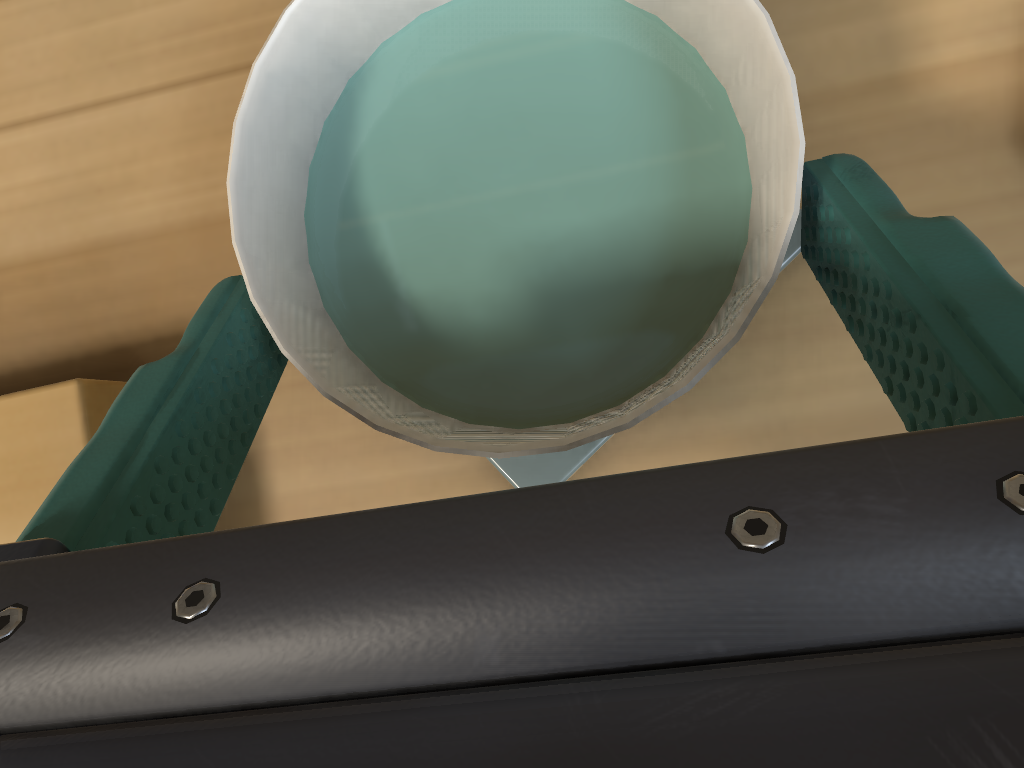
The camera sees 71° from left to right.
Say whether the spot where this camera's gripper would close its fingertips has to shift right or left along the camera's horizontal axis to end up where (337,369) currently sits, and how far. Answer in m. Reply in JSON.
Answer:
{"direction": "left", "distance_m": 0.037}

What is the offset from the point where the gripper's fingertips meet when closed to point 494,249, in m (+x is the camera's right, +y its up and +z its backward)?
(-0.006, 0.003, -0.001)

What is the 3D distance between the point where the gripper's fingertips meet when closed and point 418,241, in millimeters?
23

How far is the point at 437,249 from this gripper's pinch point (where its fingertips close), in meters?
0.019

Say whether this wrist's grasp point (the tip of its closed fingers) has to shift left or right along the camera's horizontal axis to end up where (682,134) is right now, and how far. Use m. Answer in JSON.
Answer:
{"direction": "right", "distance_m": 0.032}

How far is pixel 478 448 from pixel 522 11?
0.311 feet

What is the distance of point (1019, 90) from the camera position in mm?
179

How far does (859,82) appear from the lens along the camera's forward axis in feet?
0.606

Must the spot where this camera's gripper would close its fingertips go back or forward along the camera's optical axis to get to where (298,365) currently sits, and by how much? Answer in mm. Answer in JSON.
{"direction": "back", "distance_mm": 19}

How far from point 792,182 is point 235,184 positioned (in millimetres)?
100

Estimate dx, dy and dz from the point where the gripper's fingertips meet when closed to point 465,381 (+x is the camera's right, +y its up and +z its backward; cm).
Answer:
(-1.2, -2.5, -0.1)

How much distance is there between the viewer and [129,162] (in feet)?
0.715

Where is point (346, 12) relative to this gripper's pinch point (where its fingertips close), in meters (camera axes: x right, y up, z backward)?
(-0.036, 0.049, 0.006)

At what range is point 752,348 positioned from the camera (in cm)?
18.6

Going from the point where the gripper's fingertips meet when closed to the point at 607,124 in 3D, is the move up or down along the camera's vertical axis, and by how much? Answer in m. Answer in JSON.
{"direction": "up", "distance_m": 0.028}

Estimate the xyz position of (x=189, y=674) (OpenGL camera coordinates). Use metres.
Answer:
(-0.027, -0.024, -0.061)

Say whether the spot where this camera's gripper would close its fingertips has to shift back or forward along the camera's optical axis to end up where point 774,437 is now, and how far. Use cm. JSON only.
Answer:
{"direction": "forward", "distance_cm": 3.3}

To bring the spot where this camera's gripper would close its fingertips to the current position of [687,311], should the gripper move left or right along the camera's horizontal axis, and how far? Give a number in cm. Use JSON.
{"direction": "right", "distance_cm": 3.3}

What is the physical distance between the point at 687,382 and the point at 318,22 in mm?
100

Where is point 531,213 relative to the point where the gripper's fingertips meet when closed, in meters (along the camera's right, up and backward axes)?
(0.002, 0.010, 0.000)
